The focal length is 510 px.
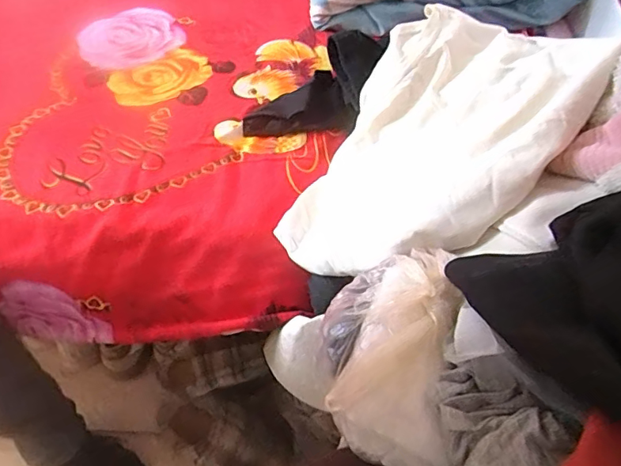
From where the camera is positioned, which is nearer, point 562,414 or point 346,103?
point 562,414

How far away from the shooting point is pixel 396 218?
1.756ft

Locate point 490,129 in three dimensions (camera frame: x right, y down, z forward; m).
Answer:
(0.190, -0.109, 0.540)

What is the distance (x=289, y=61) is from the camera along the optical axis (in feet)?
2.735

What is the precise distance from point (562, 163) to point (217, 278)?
1.316 ft

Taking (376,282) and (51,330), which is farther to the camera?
(51,330)

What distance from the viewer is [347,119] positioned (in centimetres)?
70.3

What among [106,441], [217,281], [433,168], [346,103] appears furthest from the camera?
[106,441]

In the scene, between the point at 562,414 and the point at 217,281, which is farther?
the point at 217,281

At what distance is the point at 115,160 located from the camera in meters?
0.693

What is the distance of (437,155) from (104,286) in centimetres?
42.6

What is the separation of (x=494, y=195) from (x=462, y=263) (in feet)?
0.377

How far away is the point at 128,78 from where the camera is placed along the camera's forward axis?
0.818 metres

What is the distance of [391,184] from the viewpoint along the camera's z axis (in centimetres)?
58.1

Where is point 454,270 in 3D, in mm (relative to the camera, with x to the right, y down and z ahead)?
(110, 29, 390)

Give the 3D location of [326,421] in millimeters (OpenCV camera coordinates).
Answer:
(20, 238, 647)

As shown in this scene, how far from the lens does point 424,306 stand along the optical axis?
0.386m

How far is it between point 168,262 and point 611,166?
0.483m

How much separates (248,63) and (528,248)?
565mm

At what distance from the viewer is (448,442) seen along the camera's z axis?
1.117 ft

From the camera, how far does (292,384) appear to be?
62.4 centimetres

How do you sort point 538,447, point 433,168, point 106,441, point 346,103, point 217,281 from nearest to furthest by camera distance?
point 538,447
point 433,168
point 217,281
point 346,103
point 106,441

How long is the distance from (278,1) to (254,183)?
17.63 inches
